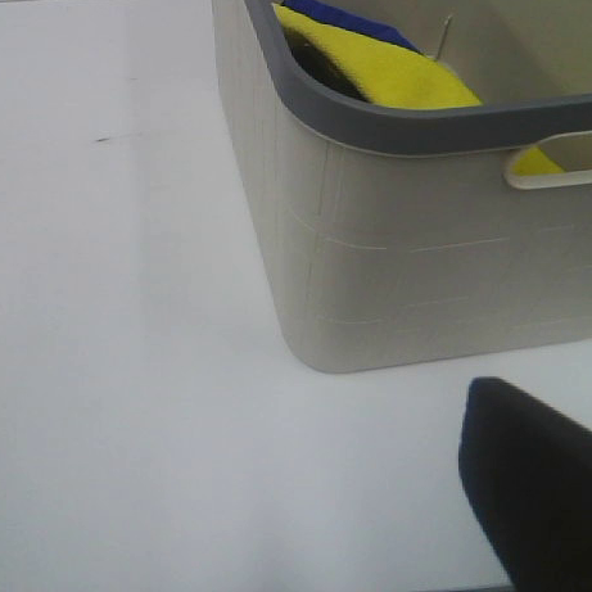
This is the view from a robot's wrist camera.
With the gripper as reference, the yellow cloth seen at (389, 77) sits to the right.
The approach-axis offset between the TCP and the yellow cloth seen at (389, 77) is 0.29 metres.
